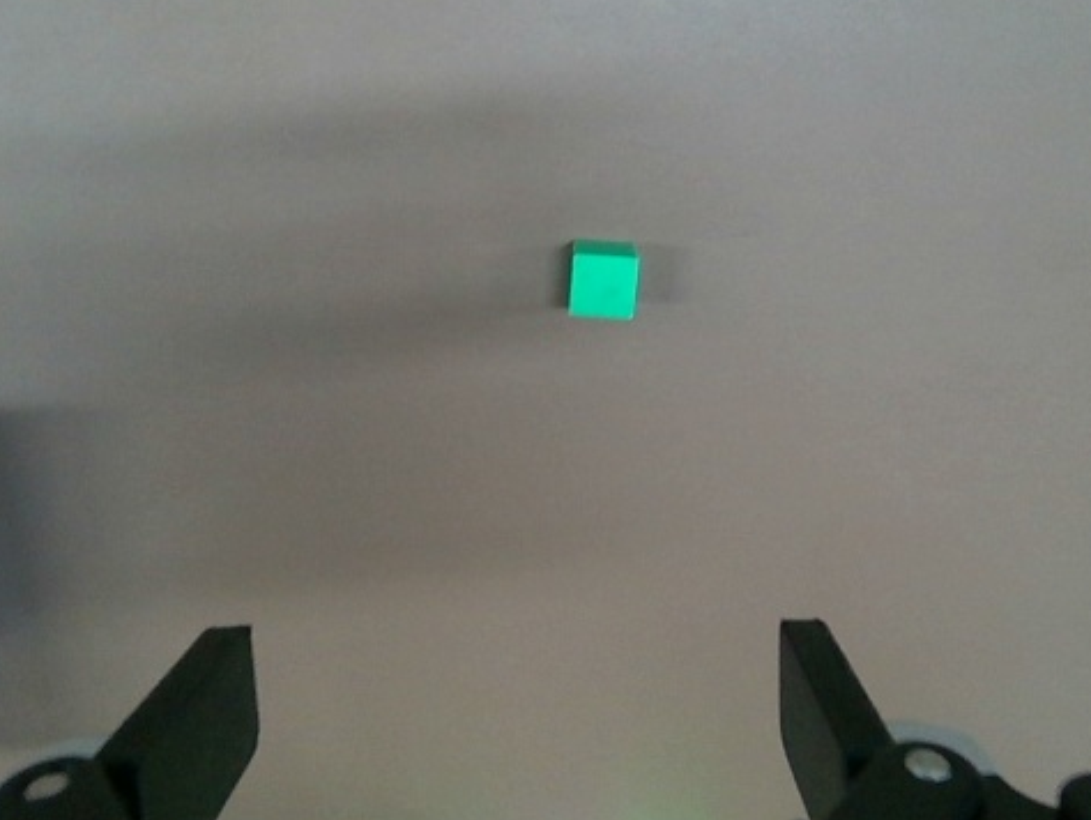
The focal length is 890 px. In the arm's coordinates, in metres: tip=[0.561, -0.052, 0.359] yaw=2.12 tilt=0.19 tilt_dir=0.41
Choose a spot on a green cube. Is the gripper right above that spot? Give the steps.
Green cube: pixel (606, 266)
Spot straight below the gripper: (569, 227)
Error right in the image ~ 0.021 m
Error up in the image ~ -0.014 m
Image right, in the arm's axes = (cos(yaw), sin(yaw)) = (cos(2.12), sin(2.12)) = (-0.522, 0.853)
Image up, in the arm's axes = (-sin(yaw), cos(yaw)) = (-0.853, -0.522)
Move = error right * image right + error up * image up = 0.021 * (-0.522, 0.853) + (-0.014) * (-0.853, -0.522) = (0.001, 0.025) m
Goal = tip + move = (0.561, -0.052) + (0.001, 0.025) = (0.562, -0.027) m
Distance to move = sqrt(0.001**2 + 0.025**2) = 0.025 m
Lined up (within 0.02 m)? 0.025 >= 0.02, so no
